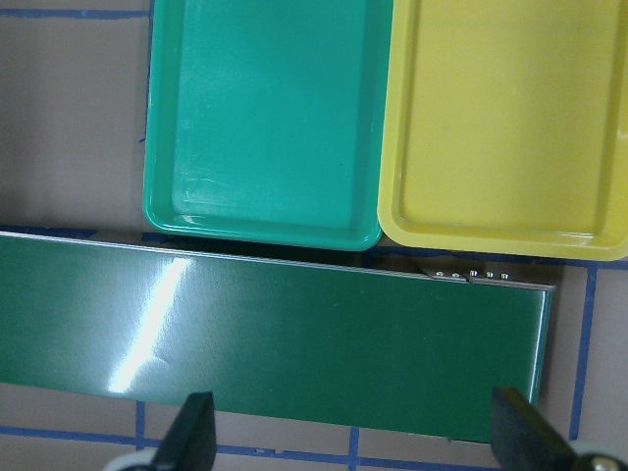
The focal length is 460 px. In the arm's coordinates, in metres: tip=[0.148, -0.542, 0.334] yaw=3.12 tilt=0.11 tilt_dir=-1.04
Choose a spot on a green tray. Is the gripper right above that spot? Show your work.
Green tray: pixel (267, 100)
Spot straight below the gripper: (347, 293)
Error right in the image: about -0.080 m
Error up in the image: about 0.197 m
Image right, in the arm's axes = (cos(yaw), sin(yaw)) = (cos(3.12), sin(3.12)) = (-1.000, 0.022)
Image up, in the arm's axes = (-sin(yaw), cos(yaw)) = (-0.022, -1.000)
Move = error right * image right + error up * image up = -0.080 * (-1.000, 0.022) + 0.197 * (-0.022, -1.000) = (0.076, -0.199) m
Target = tip + move = (0.148, -0.542) + (0.076, -0.199) = (0.224, -0.741) m
Length of the move = sqrt(0.076^2 + (-0.199)^2) = 0.213 m
Lined up (within 0.02 m)? 0.213 >= 0.02, so no
